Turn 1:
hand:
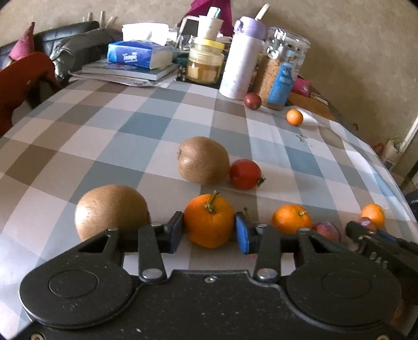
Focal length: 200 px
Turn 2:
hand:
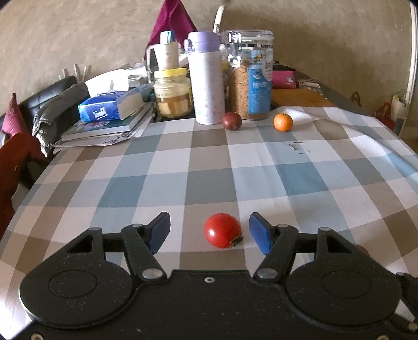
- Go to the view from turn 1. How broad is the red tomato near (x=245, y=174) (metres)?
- 0.036 metres.
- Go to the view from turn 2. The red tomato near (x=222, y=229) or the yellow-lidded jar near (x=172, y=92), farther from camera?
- The yellow-lidded jar.
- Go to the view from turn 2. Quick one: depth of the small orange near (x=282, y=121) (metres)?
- 0.342 metres.
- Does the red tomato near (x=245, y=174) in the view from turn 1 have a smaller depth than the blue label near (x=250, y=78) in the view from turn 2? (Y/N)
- Y.
